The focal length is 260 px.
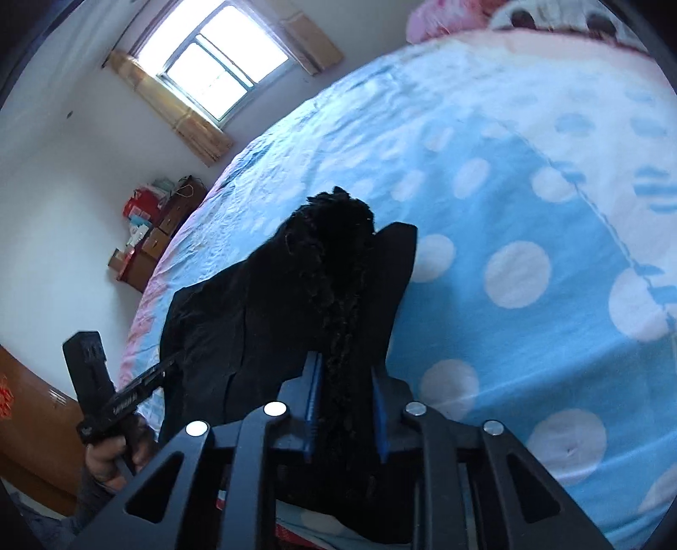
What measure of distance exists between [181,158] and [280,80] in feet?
4.266

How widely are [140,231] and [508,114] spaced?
256.3 centimetres

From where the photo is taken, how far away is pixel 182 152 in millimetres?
2035

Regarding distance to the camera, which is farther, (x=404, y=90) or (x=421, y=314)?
(x=404, y=90)

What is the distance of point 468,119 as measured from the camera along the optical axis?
0.573ft

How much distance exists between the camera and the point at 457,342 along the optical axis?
0.100 metres

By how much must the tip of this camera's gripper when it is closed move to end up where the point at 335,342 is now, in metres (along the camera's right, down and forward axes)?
(-0.004, -0.012, -0.007)

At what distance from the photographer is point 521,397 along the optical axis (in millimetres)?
68

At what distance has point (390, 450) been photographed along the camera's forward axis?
0.062 metres

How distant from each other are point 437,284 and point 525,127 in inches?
5.30

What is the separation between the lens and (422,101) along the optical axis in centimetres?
27.9

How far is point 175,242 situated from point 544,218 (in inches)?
37.02

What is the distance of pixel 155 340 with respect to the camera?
445 mm

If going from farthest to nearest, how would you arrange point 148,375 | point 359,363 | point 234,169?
point 234,169 → point 148,375 → point 359,363

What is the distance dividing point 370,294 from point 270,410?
74 millimetres

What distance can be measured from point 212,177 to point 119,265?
1309 millimetres

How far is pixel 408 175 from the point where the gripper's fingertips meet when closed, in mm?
154

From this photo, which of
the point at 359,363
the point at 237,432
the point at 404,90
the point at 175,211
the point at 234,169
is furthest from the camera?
the point at 175,211

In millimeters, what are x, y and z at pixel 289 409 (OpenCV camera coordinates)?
(-17, 38, 77)

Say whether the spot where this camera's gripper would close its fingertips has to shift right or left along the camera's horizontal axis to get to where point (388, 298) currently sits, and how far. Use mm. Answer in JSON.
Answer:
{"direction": "right", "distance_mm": 22}

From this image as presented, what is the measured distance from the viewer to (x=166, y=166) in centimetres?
211.4

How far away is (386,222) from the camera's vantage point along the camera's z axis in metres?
0.181

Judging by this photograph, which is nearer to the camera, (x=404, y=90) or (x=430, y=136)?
(x=430, y=136)

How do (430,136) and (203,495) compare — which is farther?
(430,136)

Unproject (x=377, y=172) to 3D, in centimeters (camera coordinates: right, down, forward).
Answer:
(3.4, -11.3, 22.9)

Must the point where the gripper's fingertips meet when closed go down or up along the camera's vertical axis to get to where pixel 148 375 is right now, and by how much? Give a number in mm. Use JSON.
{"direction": "down", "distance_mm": 50}

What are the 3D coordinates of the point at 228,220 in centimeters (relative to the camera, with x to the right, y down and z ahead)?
(-24.0, -15.1, 50.6)
